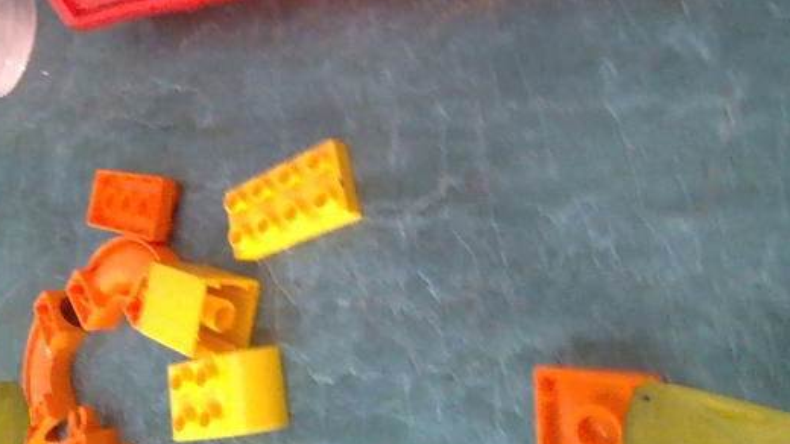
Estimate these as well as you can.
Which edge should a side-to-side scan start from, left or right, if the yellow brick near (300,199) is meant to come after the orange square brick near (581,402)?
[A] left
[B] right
[B]
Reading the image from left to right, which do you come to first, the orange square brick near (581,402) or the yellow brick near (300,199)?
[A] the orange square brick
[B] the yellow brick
[B]
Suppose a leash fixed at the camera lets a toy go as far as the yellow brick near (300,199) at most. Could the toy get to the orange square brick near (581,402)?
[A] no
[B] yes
[B]
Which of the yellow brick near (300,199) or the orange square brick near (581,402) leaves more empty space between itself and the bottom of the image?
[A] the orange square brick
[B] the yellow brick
[B]
